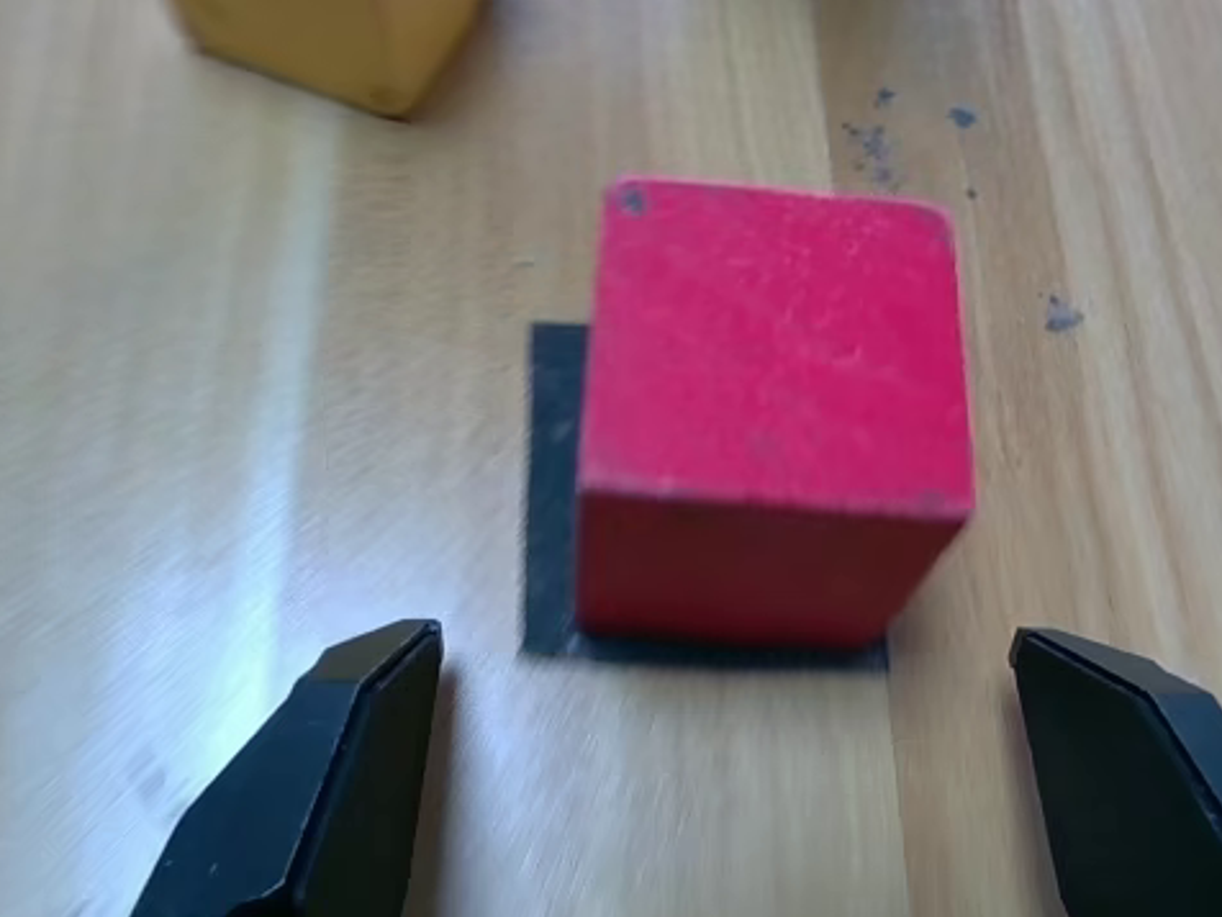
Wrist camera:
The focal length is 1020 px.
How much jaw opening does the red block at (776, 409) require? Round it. about 4cm
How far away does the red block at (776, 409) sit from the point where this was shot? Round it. about 11cm
